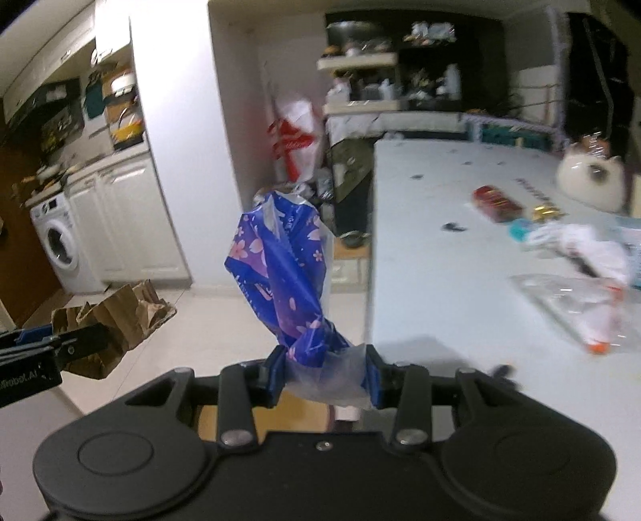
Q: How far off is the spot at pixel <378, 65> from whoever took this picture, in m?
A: 0.972 meters
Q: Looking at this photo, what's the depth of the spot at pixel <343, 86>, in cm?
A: 104.5 centimeters
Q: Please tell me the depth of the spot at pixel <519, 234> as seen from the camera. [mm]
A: 334 millimeters
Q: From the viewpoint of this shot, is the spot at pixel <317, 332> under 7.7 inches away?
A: yes
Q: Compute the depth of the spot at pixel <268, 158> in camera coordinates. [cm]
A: 152.2 centimeters
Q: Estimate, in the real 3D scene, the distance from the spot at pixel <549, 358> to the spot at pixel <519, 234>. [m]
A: 0.209 meters
